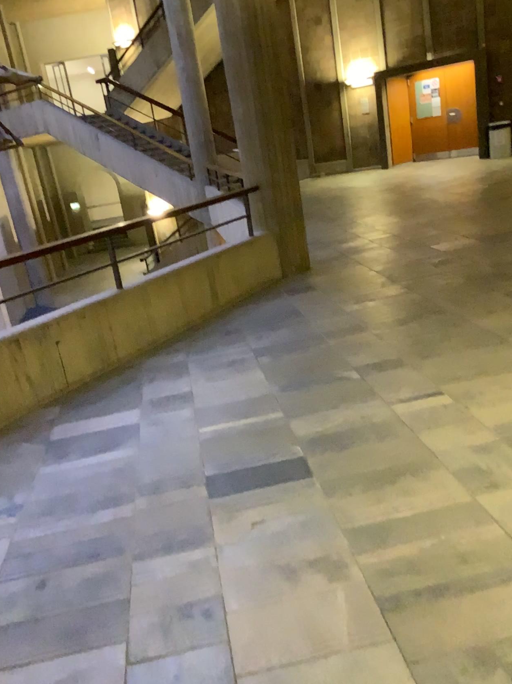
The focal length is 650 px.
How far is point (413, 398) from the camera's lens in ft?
10.7

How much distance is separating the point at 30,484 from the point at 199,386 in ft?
3.92

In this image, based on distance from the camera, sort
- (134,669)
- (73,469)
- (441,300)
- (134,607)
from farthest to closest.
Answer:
(441,300) → (73,469) → (134,607) → (134,669)

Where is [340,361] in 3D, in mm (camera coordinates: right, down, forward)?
(501, 117, 3890)

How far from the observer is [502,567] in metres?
2.01

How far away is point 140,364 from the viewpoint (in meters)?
4.50

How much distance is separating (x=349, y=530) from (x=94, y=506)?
111 centimetres

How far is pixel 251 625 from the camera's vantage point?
1.94 metres

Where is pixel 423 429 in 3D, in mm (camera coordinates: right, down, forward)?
(749, 391, 2938)

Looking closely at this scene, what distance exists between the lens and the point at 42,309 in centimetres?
420

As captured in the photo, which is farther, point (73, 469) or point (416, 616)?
point (73, 469)

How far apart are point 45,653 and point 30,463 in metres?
1.45

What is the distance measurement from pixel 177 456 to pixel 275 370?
1.04 meters

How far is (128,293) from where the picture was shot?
4.68m

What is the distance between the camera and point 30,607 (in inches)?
85.3

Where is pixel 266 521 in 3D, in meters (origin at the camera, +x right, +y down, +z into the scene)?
(0.04, 0.68, 2.45)

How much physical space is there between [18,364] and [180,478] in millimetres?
1592

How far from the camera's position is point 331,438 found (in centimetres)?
300

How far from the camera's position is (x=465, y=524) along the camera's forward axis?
2.24 m

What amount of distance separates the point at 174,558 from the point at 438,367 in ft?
6.27

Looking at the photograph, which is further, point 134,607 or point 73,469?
point 73,469

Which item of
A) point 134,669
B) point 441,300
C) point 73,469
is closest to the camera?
point 134,669
